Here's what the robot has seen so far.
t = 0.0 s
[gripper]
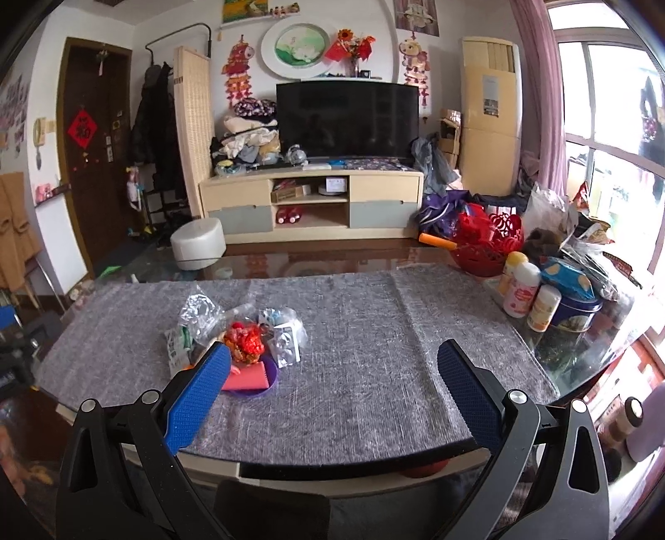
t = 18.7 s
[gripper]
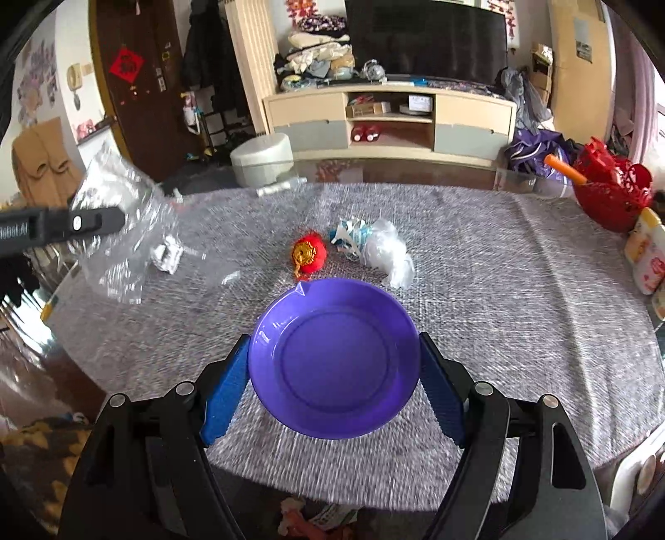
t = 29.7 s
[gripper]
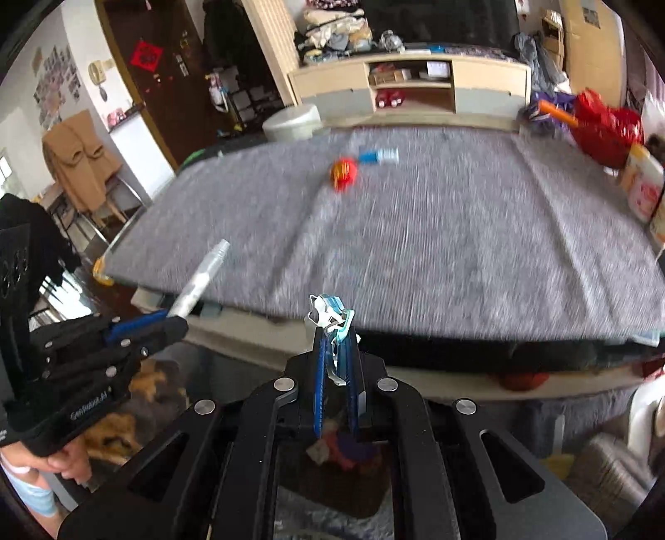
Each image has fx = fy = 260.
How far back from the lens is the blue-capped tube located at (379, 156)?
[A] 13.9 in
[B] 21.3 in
[A]
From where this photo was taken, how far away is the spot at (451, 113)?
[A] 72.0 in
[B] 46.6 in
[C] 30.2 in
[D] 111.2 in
[B]
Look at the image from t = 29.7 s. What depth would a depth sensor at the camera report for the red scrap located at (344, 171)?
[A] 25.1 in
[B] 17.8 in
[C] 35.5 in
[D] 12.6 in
[D]
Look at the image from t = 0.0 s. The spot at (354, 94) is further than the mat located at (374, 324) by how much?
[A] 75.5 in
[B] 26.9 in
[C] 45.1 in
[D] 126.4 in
[C]
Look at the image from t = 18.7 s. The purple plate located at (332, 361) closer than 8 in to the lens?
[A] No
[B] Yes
[B]
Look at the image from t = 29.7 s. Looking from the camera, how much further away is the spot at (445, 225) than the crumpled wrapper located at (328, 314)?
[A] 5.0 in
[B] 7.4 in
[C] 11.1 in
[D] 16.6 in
[A]
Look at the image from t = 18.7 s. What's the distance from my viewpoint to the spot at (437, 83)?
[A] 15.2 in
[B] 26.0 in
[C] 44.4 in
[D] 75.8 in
[C]
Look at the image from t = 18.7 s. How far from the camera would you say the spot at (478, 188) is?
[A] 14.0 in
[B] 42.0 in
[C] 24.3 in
[A]
